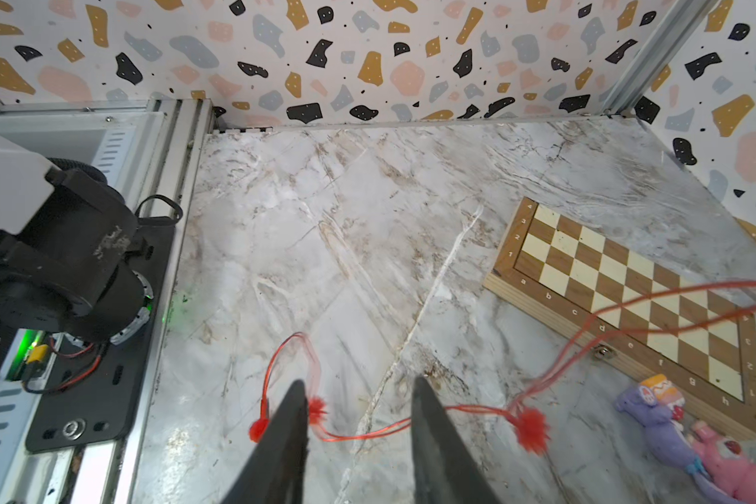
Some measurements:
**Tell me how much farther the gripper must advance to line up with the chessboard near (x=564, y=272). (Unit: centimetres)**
22.2 cm.

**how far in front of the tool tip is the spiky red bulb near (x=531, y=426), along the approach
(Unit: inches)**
4.7 in.

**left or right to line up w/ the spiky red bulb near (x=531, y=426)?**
Right.

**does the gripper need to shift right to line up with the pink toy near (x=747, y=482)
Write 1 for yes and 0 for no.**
1

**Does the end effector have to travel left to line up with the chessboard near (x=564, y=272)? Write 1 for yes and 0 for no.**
0

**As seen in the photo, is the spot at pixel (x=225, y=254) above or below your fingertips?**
Above.

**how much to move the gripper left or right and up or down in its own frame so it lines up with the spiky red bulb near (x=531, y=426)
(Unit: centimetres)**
Right: 14.8 cm; down: 20.2 cm.

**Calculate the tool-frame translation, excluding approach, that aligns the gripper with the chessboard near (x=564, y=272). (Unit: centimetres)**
Right: 21.0 cm; down: 12.6 cm.

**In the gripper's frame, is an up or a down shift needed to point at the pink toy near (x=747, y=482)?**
Down.

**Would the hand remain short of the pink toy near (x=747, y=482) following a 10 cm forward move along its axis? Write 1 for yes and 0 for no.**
0

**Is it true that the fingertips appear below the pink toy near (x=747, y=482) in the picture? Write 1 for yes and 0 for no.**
0.

